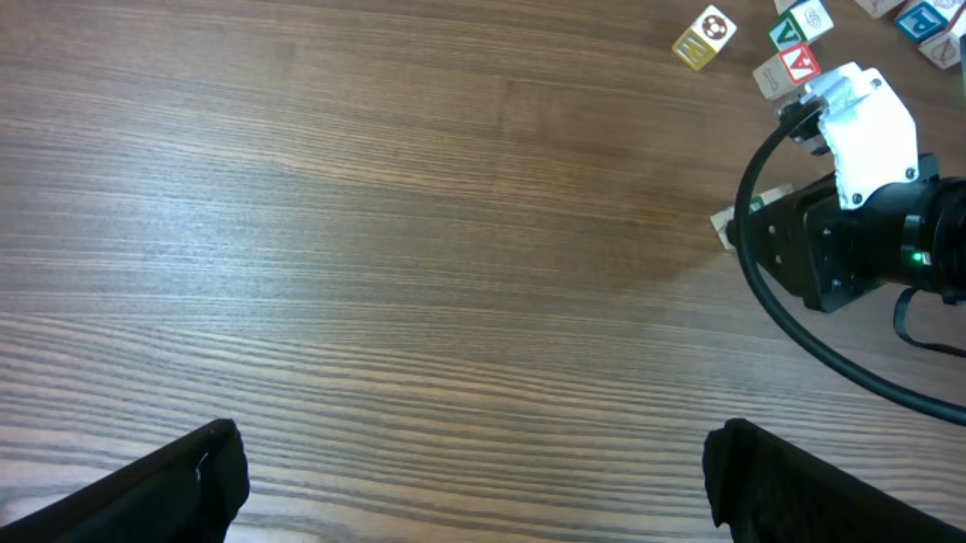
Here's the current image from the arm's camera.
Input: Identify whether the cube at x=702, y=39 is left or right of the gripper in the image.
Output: right
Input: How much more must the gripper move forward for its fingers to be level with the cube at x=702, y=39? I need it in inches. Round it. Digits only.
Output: 14
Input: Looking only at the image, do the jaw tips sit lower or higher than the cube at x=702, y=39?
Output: lower
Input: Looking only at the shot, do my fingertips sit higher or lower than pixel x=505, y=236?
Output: lower
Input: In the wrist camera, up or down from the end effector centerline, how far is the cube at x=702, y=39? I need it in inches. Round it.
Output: 3 up
